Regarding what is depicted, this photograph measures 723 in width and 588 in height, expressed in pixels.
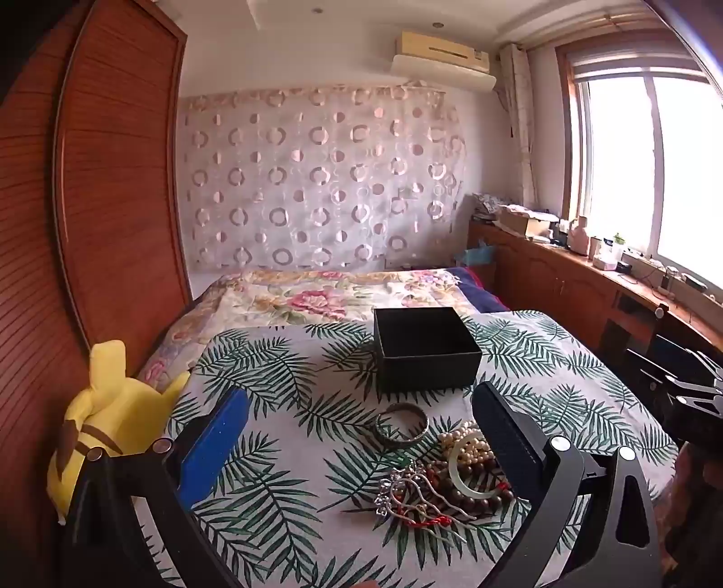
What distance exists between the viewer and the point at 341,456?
258 mm

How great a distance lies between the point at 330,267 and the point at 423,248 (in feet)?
2.622

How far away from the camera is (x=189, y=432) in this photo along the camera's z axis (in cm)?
7.0

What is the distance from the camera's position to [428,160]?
197.4 cm

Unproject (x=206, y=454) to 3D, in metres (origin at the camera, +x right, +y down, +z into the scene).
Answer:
(-0.050, 0.047, 0.071)

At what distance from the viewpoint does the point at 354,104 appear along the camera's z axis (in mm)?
1720

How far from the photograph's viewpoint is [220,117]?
1579mm

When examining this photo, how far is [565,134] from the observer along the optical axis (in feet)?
4.386

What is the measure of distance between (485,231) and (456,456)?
2.162 metres

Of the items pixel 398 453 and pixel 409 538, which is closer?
pixel 409 538

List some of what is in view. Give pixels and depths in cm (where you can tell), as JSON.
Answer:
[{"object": "open black box", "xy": [424, 348]}, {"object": "wooden counter", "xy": [588, 280], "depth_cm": 110.2}, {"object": "pale green jade bangle", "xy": [460, 470]}, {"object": "flowered bedspread", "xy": [316, 298], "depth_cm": 130.2}, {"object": "silver hairpin", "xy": [407, 492], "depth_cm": 21.6}, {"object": "pearl string", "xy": [466, 446]}]

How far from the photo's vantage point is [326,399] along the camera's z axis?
1.093ft

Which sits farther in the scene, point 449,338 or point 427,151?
point 427,151

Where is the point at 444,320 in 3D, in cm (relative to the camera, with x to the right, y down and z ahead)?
(13.3, 2.0, 43.0)

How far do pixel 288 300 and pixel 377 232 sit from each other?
3.915 feet

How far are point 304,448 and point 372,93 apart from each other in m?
2.316

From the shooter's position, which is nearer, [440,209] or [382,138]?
[382,138]

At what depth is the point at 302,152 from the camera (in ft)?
6.018
